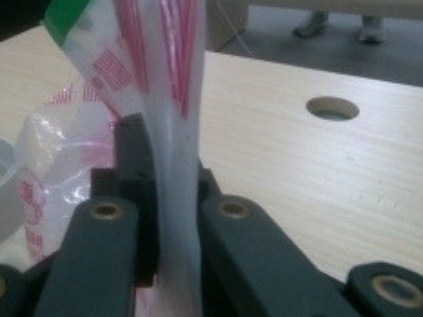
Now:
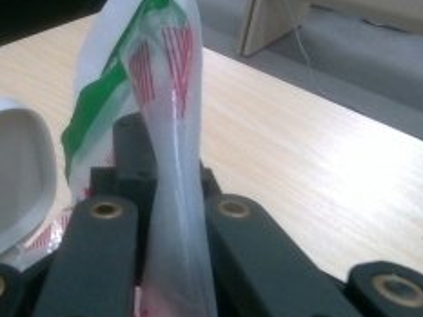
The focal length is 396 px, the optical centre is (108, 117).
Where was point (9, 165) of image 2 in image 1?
out of view
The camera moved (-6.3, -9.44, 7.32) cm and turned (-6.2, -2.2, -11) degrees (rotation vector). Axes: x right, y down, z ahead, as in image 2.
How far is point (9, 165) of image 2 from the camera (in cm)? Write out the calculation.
Match in image 1: out of view, so can't triangulate
Depth by eye ≈ 17.5 cm
